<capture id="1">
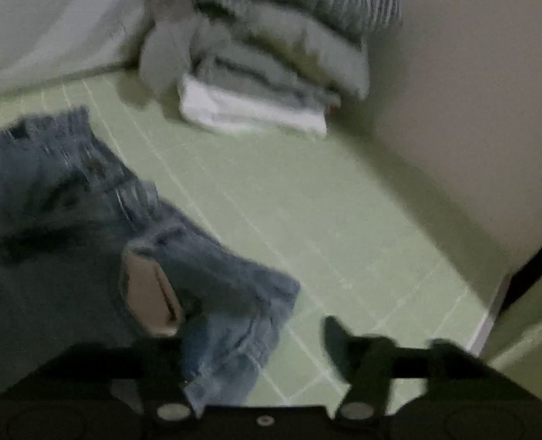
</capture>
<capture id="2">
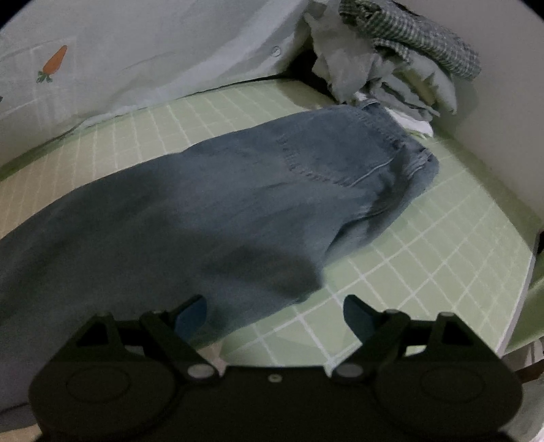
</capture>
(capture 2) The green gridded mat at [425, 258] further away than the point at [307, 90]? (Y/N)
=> N
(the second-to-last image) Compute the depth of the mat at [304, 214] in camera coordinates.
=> 32.5 centimetres
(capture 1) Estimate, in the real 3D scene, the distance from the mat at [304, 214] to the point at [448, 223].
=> 23.4 centimetres
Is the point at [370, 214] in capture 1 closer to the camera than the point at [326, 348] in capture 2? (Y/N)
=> N
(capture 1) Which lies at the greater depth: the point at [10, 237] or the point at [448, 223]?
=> the point at [448, 223]
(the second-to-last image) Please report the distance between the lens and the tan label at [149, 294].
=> 18.2 centimetres
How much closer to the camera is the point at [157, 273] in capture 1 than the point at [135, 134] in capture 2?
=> 15.9 centimetres
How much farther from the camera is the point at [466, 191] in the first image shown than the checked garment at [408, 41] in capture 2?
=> 15.8 centimetres
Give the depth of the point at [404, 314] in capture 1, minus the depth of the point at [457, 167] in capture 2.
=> -14.7 centimetres
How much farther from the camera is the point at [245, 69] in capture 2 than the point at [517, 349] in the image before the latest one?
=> 18.8 centimetres
